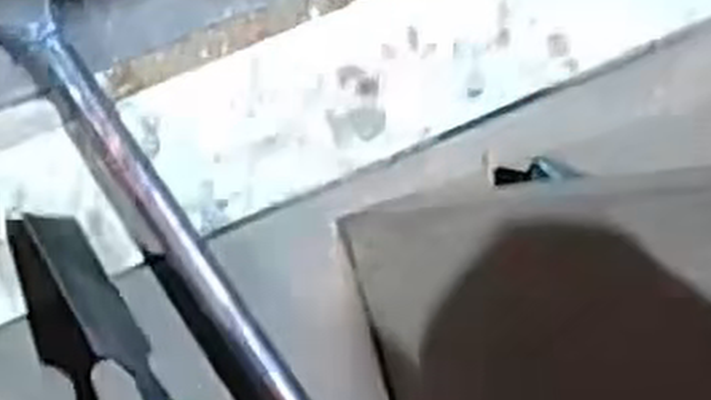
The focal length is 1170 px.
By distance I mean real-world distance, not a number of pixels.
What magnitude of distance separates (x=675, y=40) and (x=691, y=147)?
0.064 metres

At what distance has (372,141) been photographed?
2.174 ft

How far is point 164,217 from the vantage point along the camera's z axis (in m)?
0.606

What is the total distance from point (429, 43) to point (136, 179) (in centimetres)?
18.6

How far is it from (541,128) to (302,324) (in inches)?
6.96

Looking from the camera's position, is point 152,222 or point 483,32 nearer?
point 152,222

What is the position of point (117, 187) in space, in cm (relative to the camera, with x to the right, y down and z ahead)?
(-12.5, -0.6, 60.5)

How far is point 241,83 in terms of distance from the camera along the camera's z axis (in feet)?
2.123

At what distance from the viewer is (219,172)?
0.642 m

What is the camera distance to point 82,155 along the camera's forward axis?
0.609 metres

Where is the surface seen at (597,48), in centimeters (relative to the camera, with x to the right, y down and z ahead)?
(13.7, -8.8, 70.2)

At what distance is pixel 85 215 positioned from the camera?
619 millimetres

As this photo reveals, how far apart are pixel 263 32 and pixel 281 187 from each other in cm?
8.7

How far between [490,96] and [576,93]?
0.171 feet

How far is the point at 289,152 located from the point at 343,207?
4.3cm

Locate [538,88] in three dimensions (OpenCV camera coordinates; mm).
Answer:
(103, -64, 692)

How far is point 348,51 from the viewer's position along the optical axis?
658 millimetres

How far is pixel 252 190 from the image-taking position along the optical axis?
648 mm

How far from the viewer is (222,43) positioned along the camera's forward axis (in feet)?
2.122
